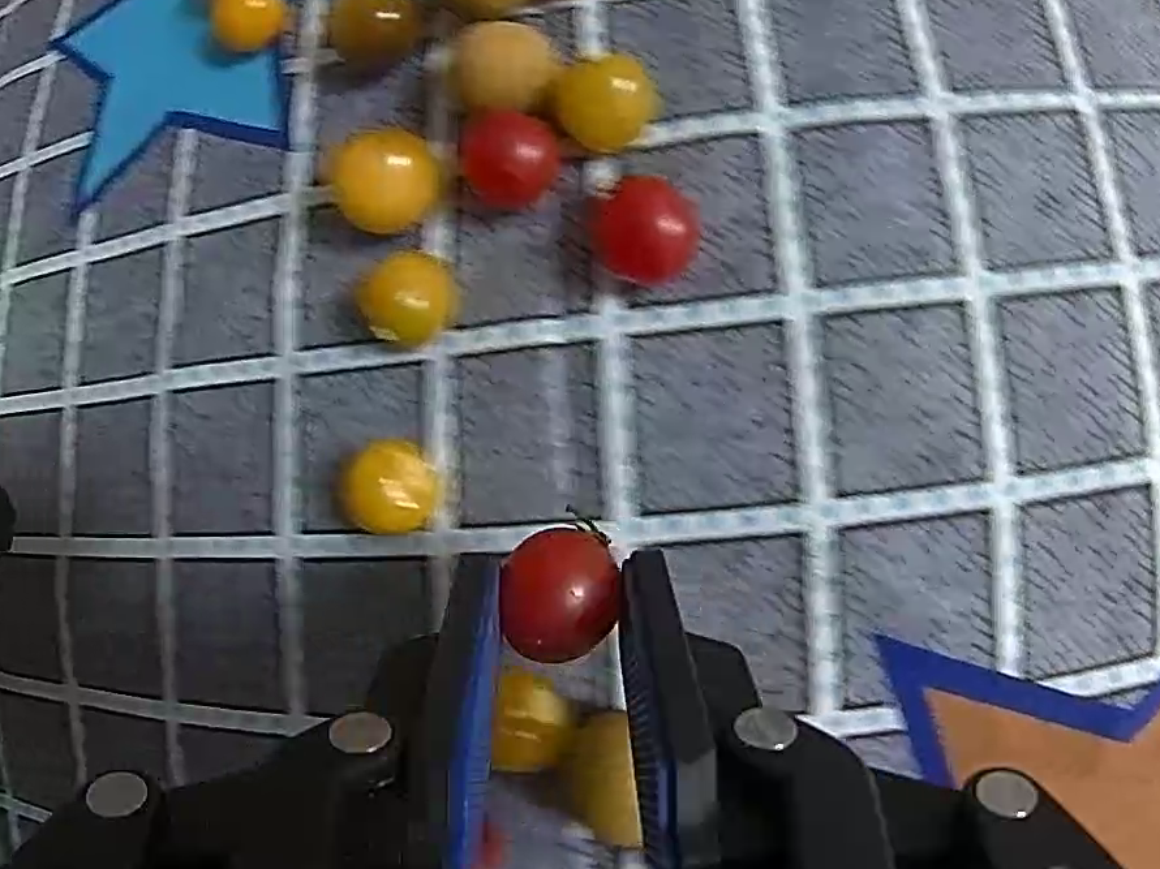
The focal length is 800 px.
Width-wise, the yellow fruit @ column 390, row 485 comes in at 0.8 in.
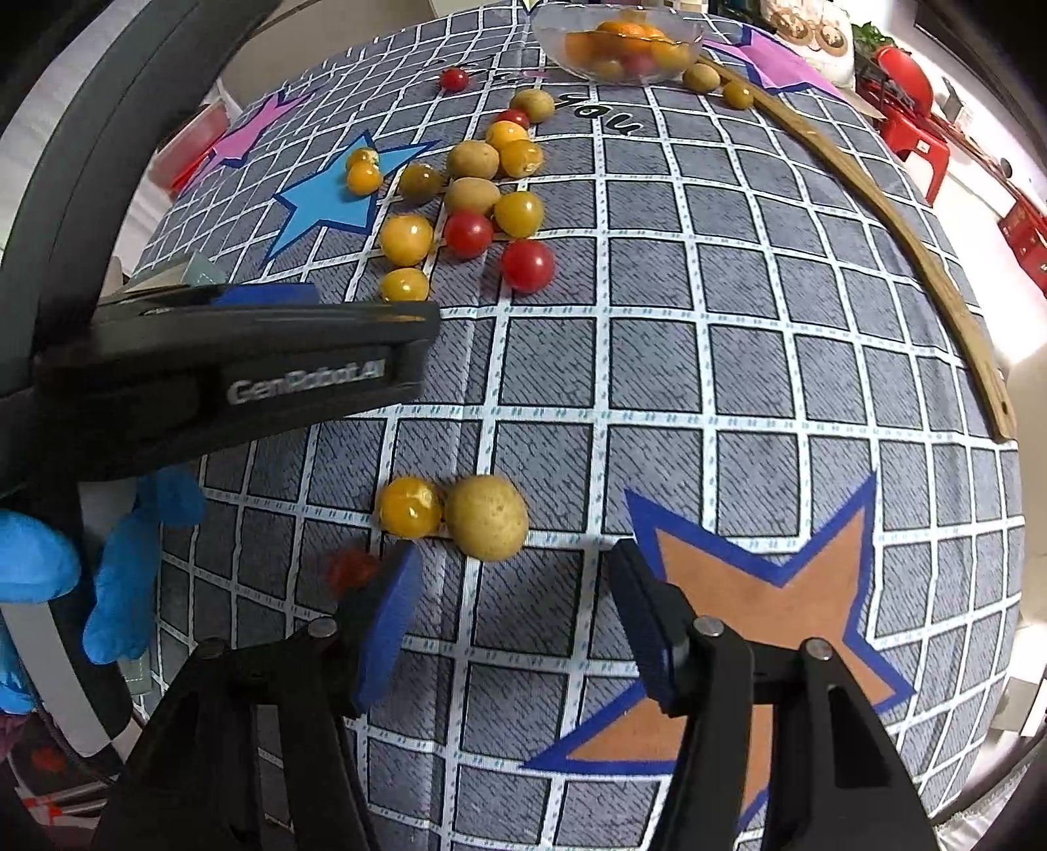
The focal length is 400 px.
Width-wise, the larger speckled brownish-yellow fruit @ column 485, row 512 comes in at 1.0 in.
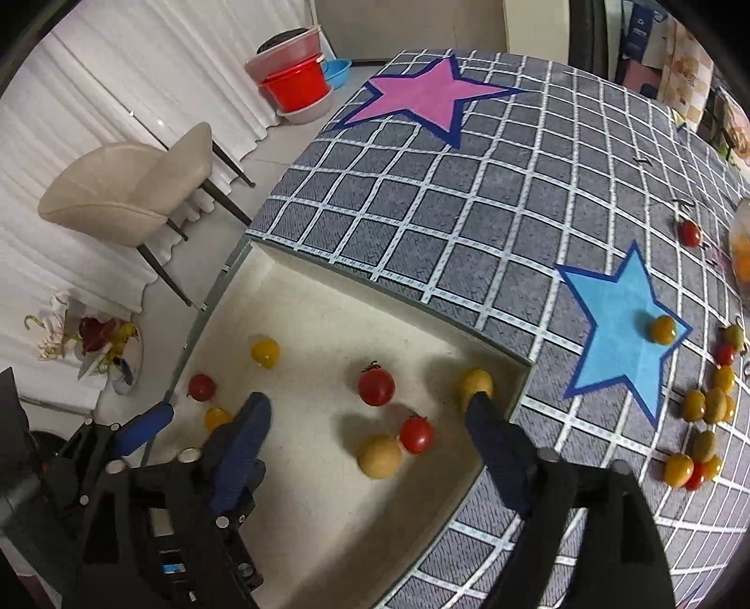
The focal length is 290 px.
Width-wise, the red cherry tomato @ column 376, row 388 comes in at 0.9 in.
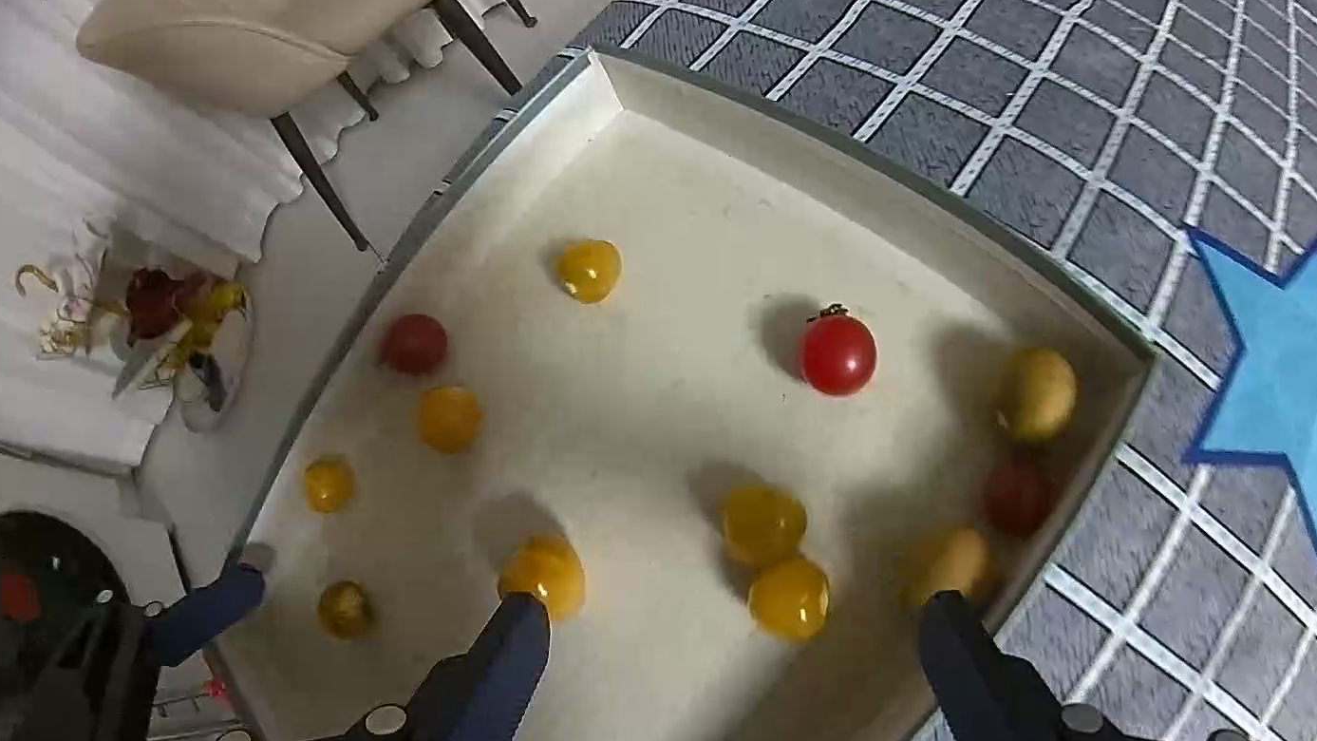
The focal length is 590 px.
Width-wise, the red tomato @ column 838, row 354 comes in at 0.8 in.
